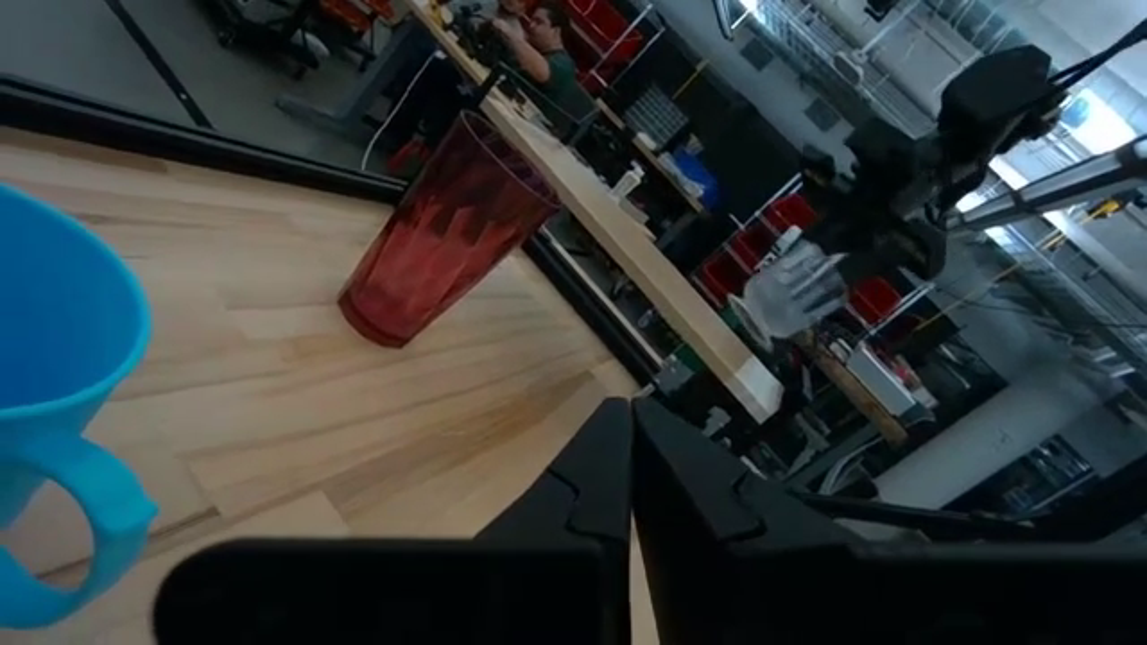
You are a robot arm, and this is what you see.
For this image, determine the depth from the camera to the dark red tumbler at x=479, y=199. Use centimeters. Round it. 37 cm
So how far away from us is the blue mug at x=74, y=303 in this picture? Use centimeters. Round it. 18 cm
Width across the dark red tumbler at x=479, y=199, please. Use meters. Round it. 0.07 m
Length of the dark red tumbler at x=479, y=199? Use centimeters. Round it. 17 cm
